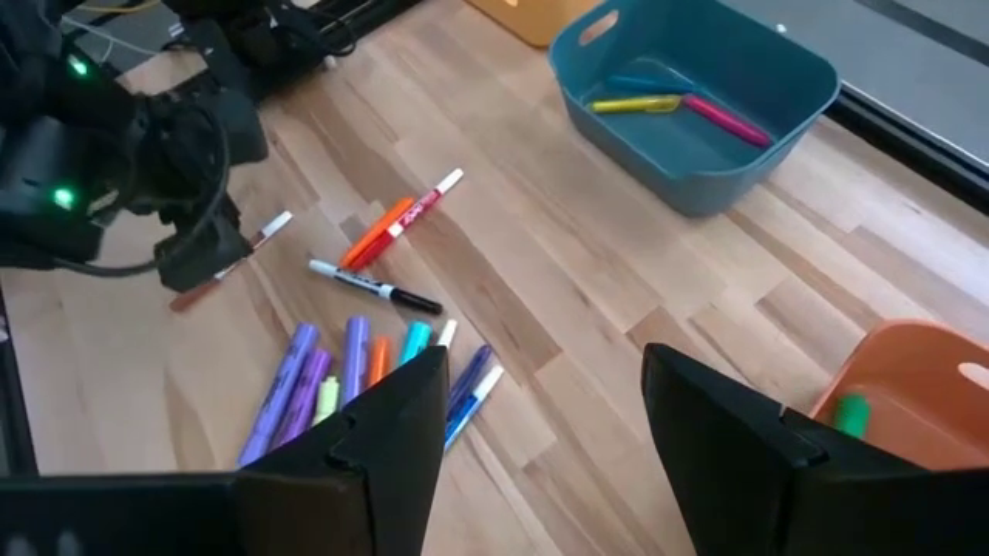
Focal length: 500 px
the orange bin seen at (912, 386) lateral side relative to the gripper - Right
the orange bin seen at (912, 386) vertical misalignment, end effector frame - Down by 12 cm
gripper advance needed to reach the orange bin seen at (912, 386) - 18 cm
